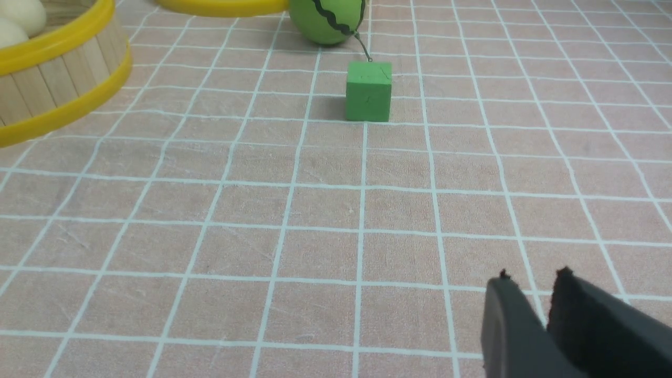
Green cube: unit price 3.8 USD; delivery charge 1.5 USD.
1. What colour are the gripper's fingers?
The gripper's fingers are dark grey or black.
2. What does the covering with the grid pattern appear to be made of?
Woven fabric
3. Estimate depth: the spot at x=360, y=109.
Approx. 381 mm.
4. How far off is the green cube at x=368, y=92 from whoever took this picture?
Approx. 370 mm.
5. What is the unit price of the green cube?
The unit price of the green cube is 3.8 USD.
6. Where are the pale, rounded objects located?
The pale, rounded objects are inside the yellow-rimmed container.
